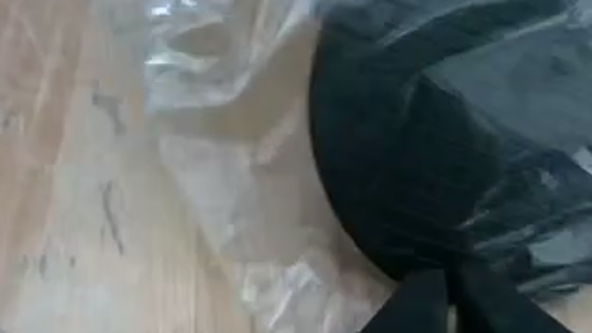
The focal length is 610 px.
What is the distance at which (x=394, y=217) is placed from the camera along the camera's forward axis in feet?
0.420

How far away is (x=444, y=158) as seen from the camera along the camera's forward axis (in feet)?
0.418

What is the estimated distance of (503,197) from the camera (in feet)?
0.408

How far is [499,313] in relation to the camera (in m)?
0.080

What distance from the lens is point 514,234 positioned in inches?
4.88

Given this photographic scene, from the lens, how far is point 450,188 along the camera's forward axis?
127mm
